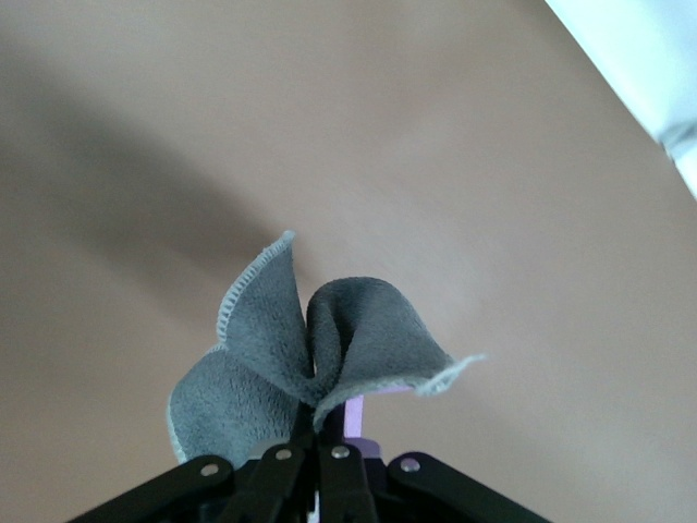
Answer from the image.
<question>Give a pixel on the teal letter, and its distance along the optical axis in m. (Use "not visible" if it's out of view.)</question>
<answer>not visible</answer>
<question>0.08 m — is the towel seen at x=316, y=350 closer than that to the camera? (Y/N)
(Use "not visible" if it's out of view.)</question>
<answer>N.</answer>
